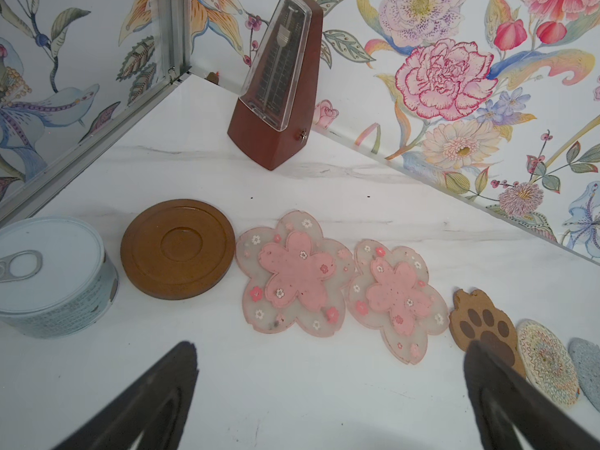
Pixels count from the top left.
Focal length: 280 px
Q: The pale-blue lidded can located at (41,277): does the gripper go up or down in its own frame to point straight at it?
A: Down.
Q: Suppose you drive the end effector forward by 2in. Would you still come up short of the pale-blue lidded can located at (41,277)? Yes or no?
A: Yes.
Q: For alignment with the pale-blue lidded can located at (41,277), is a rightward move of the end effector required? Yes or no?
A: No.
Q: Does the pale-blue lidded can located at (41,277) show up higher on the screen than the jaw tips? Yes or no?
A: Yes.
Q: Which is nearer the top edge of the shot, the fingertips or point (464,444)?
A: The fingertips.
